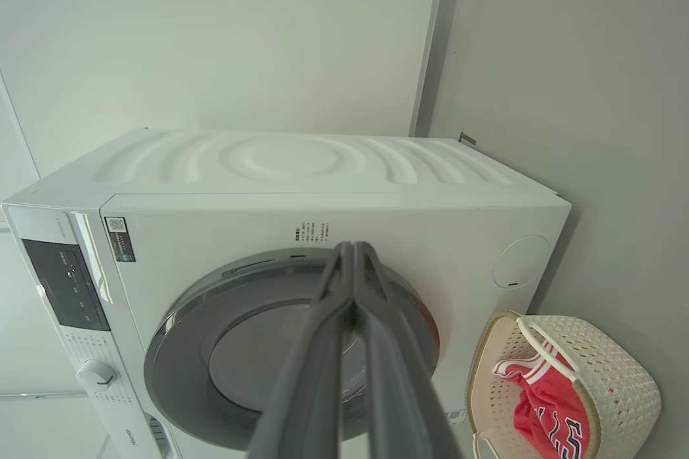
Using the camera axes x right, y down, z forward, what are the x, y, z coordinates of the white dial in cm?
-38.4, 19.8, 49.3
